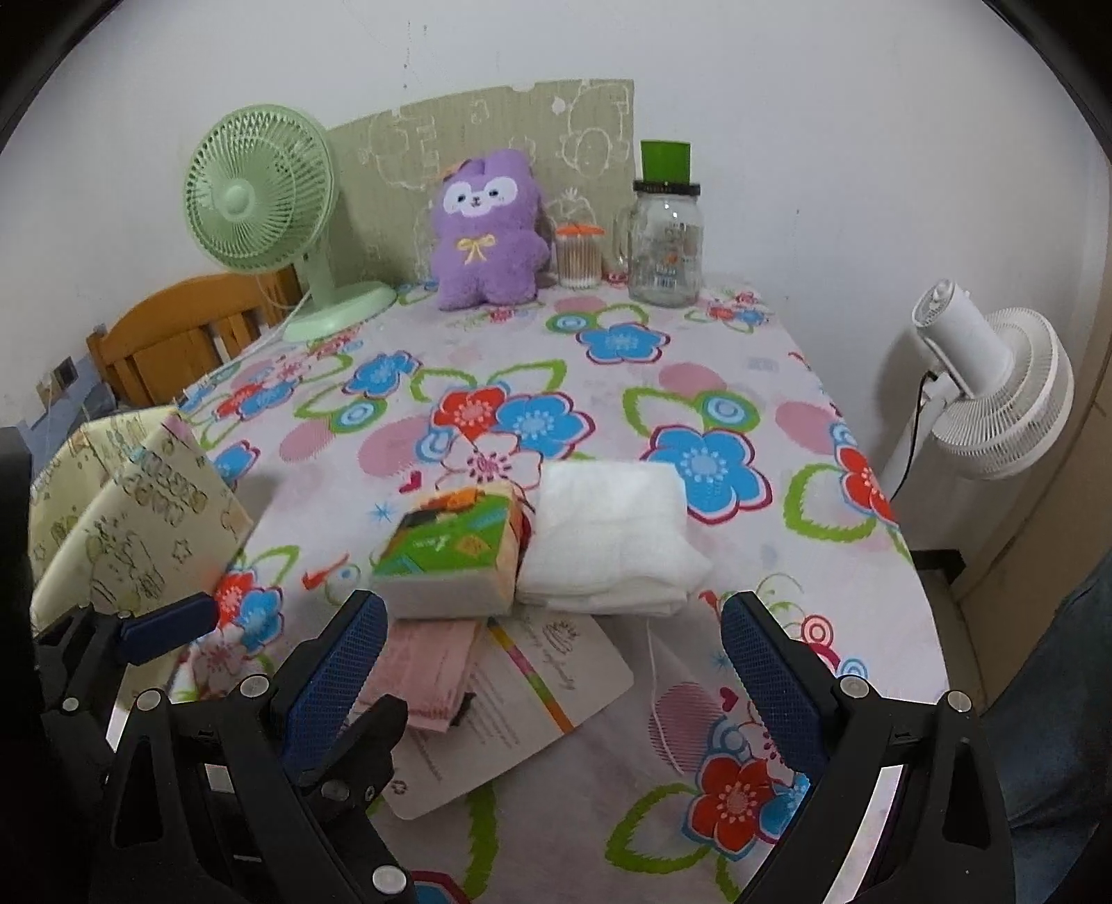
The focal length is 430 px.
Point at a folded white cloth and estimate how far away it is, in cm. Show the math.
Position in the image: (612, 539)
Edges: (531, 535), (689, 540)
Span in the image = sqrt((689 - 531)**2 + (540 - 535)**2) = 158 px
True span ~ 6.8 cm
Depth = focal length * true span / span in the image = 430 * 6.8 / 158 = 18.5 cm
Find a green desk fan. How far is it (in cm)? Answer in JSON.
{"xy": [265, 209], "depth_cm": 31.2}
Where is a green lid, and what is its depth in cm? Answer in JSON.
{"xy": [666, 163], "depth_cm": 33.1}
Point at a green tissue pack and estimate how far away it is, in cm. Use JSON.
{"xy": [450, 555], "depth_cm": 15.5}
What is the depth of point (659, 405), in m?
0.29
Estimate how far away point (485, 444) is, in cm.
27.2
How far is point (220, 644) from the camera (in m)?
0.17
